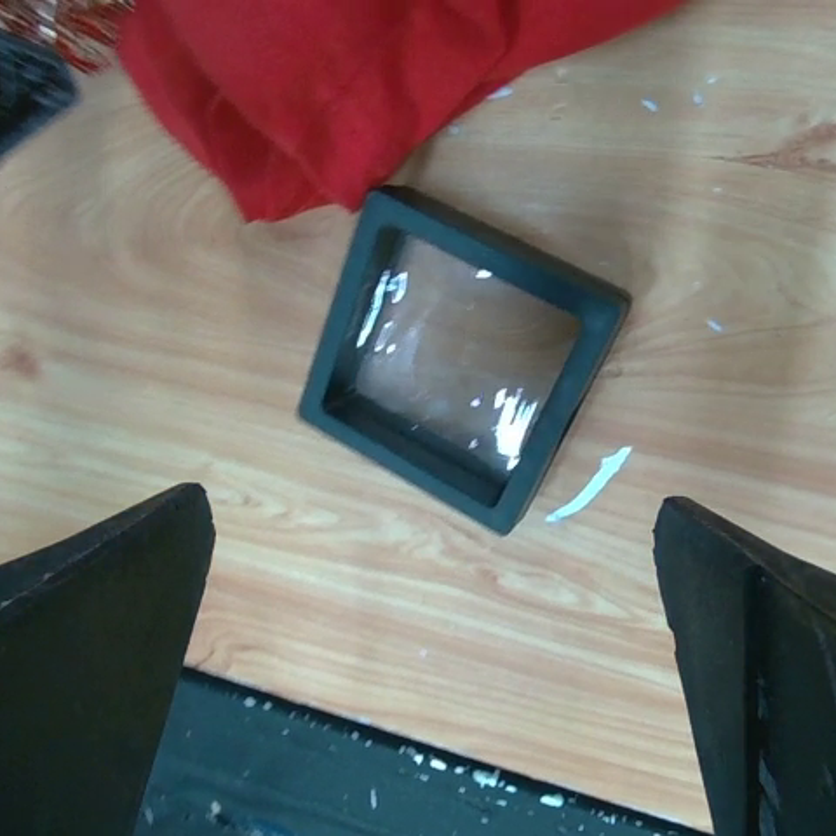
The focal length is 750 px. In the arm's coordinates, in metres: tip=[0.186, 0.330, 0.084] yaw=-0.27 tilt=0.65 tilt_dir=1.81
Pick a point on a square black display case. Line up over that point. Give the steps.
Square black display case: at (474, 326)
Going straight down, the gripper lands at: (524, 407)
Offset right in the picture ≈ -0.014 m
Offset up in the picture ≈ 0.022 m
Picture right, in the arm's axes = (cos(yaw), sin(yaw)) = (cos(-0.27), sin(-0.27)) = (0.964, -0.267)
Picture up, in the arm's axes = (-sin(yaw), cos(yaw)) = (0.267, 0.964)
Move = offset right · picture right + offset up · picture up = -0.014 · (0.964, -0.267) + 0.022 · (0.267, 0.964) = (-0.008, 0.025) m
New position = tip + move = (0.186, 0.330) + (-0.008, 0.025) = (0.178, 0.355) m
Distance to move = √((-0.008)² + 0.025²) = 0.026 m
Lined up already (within 0.02 m)? 0.026 ≥ 0.02, so no
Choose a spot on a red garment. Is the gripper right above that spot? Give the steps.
Red garment: at (300, 87)
Going straight down, the gripper lands at: (524, 407)
Offset right in the picture ≈ -0.042 m
Offset up in the picture ≈ 0.082 m
Picture right, in the arm's axes = (cos(yaw), sin(yaw)) = (cos(-0.27), sin(-0.27)) = (0.964, -0.267)
Picture up, in the arm's axes = (-sin(yaw), cos(yaw)) = (0.267, 0.964)
Move = offset right · picture right + offset up · picture up = -0.042 · (0.964, -0.267) + 0.082 · (0.267, 0.964) = (-0.019, 0.090) m
New position = tip + move = (0.186, 0.330) + (-0.019, 0.090) = (0.167, 0.420) m
Distance to move = √((-0.019)² + 0.090²) = 0.092 m
Lined up (within 0.02 m)? 0.092 ≥ 0.02, so no
